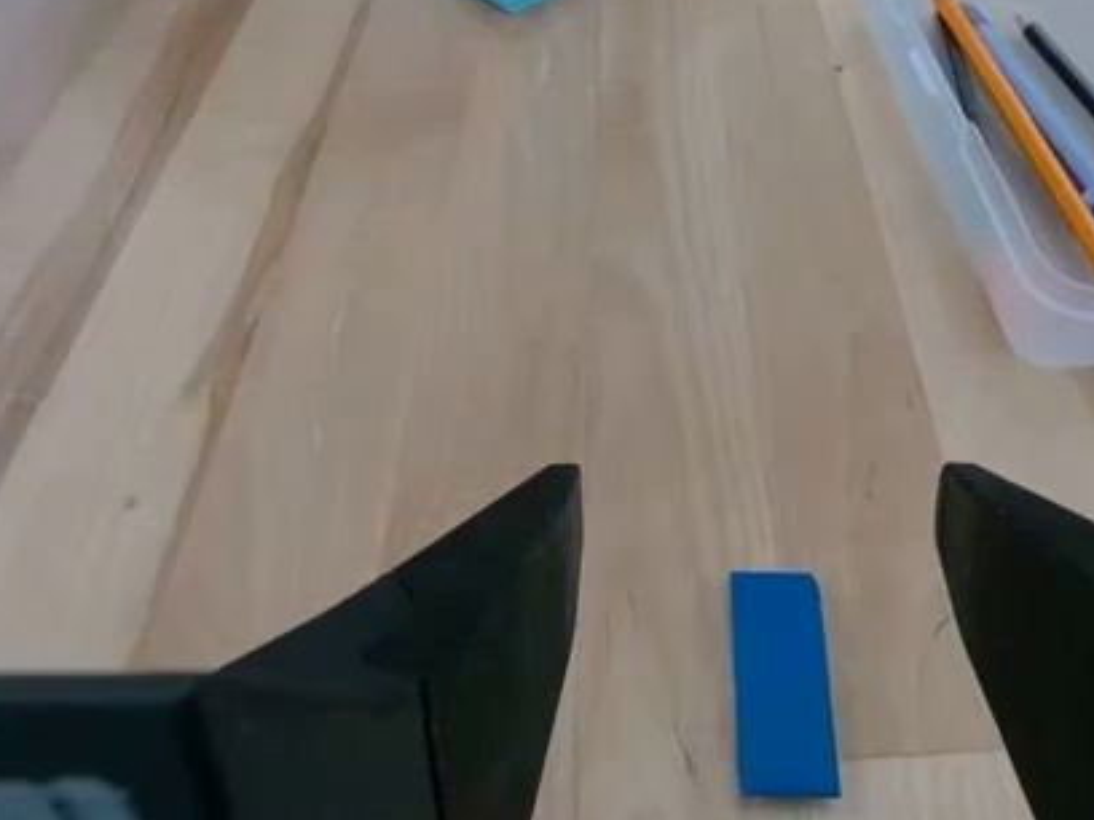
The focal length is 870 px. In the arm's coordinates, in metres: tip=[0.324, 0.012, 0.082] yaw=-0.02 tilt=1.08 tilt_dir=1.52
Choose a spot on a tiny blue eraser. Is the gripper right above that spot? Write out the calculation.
Tiny blue eraser: pixel (781, 681)
Going straight down, the gripper lands at: (704, 737)
Offset right in the picture ≈ 0.017 m
Offset up in the picture ≈ 0.009 m
Picture right, in the arm's axes = (cos(yaw), sin(yaw)) = (cos(-0.02), sin(-0.02)) = (1.000, -0.020)
Picture up, in the arm's axes = (-sin(yaw), cos(yaw)) = (0.020, 1.000)
Move = offset right × picture right + offset up × picture up = 0.017 × (1.000, -0.020) + 0.009 × (0.020, 1.000) = (0.017, 0.009) m
New position = tip + move = (0.324, 0.012) + (0.017, 0.009) = (0.341, 0.021) m
Length of the move = √(0.017² + 0.009²) = 0.019 m
Lined up (within 0.02 m)? 0.019 < 0.02, so yes
